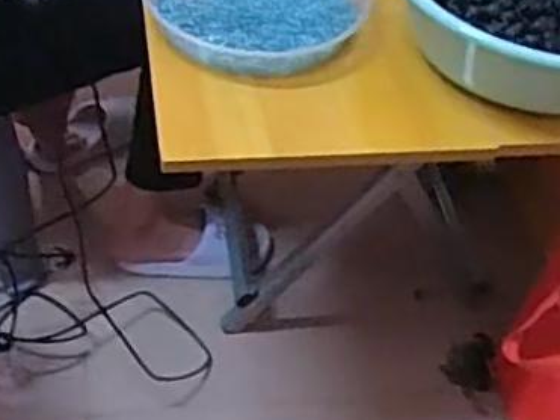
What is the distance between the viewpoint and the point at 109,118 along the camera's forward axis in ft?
4.740

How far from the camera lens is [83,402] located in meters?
1.132

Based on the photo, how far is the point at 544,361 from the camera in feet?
3.149

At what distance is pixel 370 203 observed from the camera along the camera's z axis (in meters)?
1.106

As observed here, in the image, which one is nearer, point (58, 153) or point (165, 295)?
point (165, 295)

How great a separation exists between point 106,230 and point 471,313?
51.7 centimetres

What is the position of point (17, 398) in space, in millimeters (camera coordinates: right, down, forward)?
(-332, 239, 1141)

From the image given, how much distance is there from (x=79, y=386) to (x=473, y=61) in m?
0.637

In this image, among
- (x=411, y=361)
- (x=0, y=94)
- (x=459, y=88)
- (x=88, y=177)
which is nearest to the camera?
(x=459, y=88)

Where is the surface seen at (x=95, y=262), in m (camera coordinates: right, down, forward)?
(-0.255, 0.072, 1.258)

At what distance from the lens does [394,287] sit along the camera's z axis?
1.366m

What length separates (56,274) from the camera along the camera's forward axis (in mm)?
1216

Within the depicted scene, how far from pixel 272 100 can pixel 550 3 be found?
0.276 metres

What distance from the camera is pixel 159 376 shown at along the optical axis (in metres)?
1.146

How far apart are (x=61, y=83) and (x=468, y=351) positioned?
0.643m

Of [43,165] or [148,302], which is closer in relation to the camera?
[148,302]

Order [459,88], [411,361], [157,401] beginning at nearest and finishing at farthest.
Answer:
[459,88] < [157,401] < [411,361]

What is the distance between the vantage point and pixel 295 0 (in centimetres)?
91.6

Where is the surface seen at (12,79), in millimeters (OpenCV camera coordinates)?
(-293, -143, 985)

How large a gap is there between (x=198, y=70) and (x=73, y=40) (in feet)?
0.677

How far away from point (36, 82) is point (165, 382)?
0.405 meters

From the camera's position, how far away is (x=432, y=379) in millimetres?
1234
